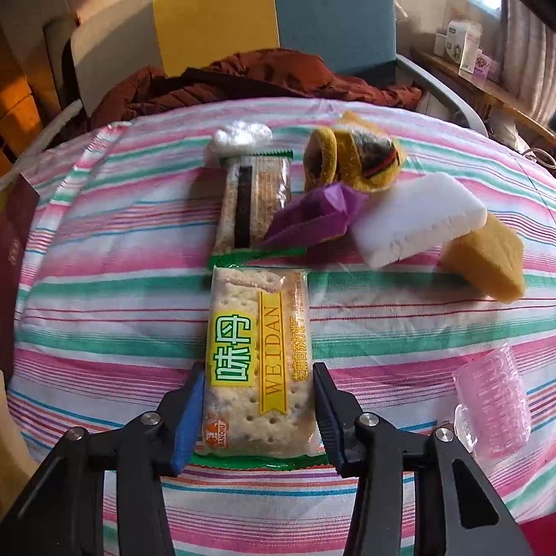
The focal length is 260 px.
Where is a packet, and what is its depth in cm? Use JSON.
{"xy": [258, 412], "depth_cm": 10.2}
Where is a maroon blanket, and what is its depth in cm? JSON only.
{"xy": [142, 91], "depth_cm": 39.0}
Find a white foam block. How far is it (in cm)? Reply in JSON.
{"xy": [412, 217], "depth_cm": 13.9}
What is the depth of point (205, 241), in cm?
18.8
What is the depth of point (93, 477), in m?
0.053
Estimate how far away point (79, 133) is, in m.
0.407
